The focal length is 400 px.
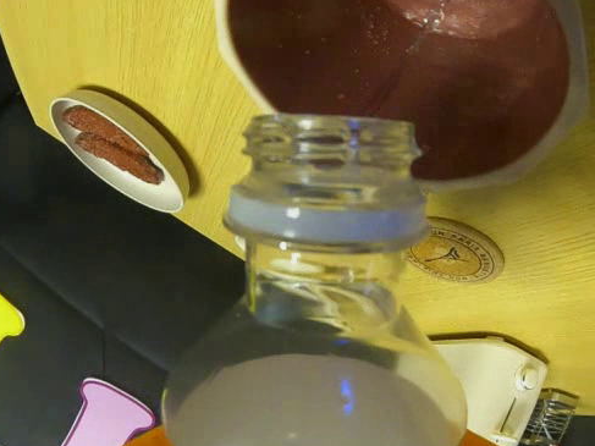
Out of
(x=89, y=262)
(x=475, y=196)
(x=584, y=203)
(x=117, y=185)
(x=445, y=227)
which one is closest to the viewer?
(x=584, y=203)

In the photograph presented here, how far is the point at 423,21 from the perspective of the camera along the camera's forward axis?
15.4 cm

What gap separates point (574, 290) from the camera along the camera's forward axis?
11.20 inches

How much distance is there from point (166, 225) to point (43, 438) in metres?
0.55

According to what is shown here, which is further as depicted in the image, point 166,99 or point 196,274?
point 196,274

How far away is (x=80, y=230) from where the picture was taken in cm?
70.4

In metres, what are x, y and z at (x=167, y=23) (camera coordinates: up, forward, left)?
(0.170, 0.251, 0.096)

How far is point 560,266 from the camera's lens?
0.27m

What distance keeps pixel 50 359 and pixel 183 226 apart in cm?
39.5

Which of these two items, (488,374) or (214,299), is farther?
(214,299)

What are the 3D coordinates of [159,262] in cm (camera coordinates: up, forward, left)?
(-8.0, 71.2, 25.8)

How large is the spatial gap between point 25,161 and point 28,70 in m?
0.41

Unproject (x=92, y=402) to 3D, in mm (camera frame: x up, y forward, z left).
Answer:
(-361, 582, 375)

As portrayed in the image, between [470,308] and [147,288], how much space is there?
0.55m

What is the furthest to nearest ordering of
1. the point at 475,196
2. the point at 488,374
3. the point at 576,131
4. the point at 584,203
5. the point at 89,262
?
1. the point at 89,262
2. the point at 488,374
3. the point at 475,196
4. the point at 584,203
5. the point at 576,131

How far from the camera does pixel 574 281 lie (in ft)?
0.90

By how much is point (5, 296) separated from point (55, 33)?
0.59m

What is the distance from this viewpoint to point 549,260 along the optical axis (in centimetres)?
27.3

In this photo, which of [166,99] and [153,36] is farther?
[166,99]

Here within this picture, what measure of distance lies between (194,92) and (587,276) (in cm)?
37.1

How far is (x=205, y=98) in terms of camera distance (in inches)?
12.52

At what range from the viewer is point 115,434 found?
0.57 m

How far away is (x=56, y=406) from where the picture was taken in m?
0.56
